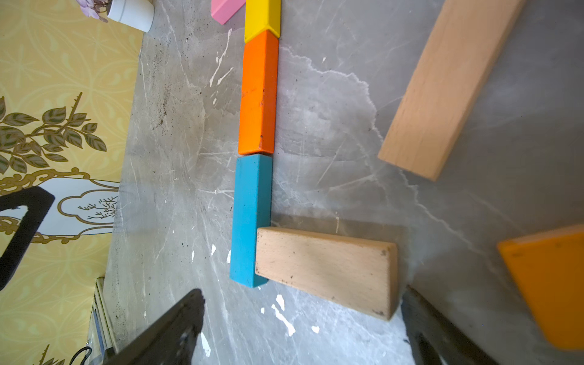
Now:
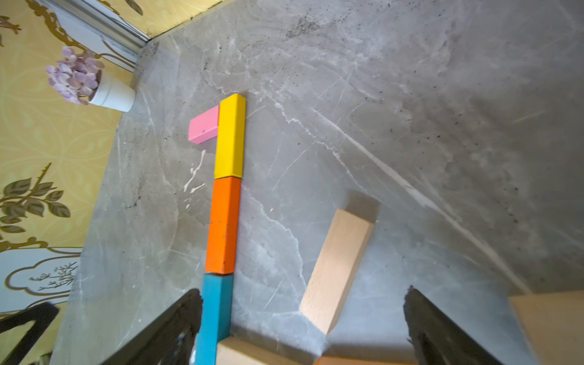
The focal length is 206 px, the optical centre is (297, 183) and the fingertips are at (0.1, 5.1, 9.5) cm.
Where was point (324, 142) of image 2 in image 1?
out of view
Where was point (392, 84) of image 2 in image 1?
out of view
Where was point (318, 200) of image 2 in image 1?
[404, 12]
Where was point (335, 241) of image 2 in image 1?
[450, 33]
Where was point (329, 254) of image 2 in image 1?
[438, 57]
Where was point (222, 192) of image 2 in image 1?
[255, 55]
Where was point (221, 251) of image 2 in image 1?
[258, 123]
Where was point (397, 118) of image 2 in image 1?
out of view
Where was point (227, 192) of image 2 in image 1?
[262, 52]
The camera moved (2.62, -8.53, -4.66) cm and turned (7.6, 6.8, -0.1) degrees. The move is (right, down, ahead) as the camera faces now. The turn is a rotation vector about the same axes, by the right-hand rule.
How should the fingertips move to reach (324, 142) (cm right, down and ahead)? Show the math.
Match in image 1: out of view, so can't triangulate
Depth ≈ 18.3 cm
Right of the camera ≈ 2.4 cm
Down from the camera ≈ -3.4 cm
Offset = (right, down, depth) - fingertips = (2.4, -3.4, 18.3) - (0.1, 5.1, 9.5) = (2.3, -8.5, 8.8) cm
Would the fingertips close on that exact spot? no
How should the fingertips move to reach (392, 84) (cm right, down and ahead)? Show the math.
Match in image 1: out of view, so can't triangulate
Depth ≈ 16.2 cm
Right of the camera ≈ 7.4 cm
Down from the camera ≈ -7.3 cm
Offset = (right, down, depth) - fingertips = (7.4, -7.3, 16.2) - (0.1, 5.1, 9.5) = (7.3, -12.4, 6.7) cm
Would the fingertips close on that exact spot? no
